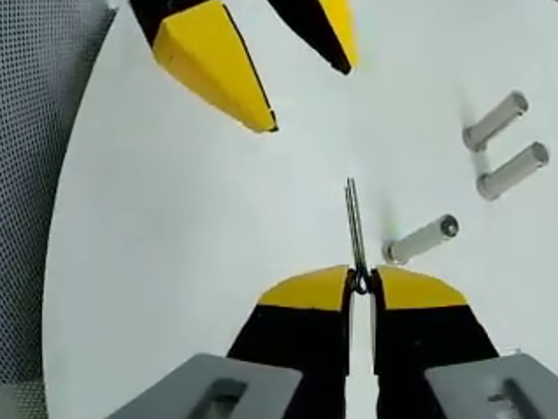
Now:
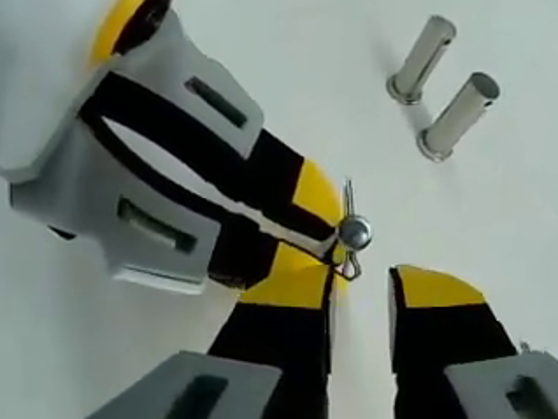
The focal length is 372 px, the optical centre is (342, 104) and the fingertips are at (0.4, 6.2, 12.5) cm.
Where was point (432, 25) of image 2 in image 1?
[511, 99]
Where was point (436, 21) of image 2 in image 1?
[515, 97]
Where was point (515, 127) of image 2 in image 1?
[549, 189]
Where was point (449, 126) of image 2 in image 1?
[505, 177]
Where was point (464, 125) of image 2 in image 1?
[516, 178]
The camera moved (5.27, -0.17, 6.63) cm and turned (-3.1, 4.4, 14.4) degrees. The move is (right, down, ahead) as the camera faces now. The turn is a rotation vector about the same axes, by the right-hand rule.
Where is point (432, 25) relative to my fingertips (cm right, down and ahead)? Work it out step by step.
Match in image 1: (511, 99)
Lens distortion: too large to triangulate
Estimated depth: about 21.8 cm
Right of the camera: about 5.4 cm
Down from the camera: about -4.8 cm
Offset = (right, down, depth) - fingertips = (5.4, -4.8, 21.8) - (0.4, 6.2, 12.5) = (5.0, -11.0, 9.3) cm
Would the fingertips close on that exact spot? no
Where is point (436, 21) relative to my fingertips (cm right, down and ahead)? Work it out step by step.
Match in image 1: (515, 97)
Lens distortion: too large to triangulate
Estimated depth: about 21.8 cm
Right of the camera: about 5.7 cm
Down from the camera: about -5.0 cm
Offset = (right, down, depth) - fingertips = (5.7, -5.0, 21.8) - (0.4, 6.2, 12.5) = (5.3, -11.2, 9.3) cm
Would the fingertips close on that exact spot? no
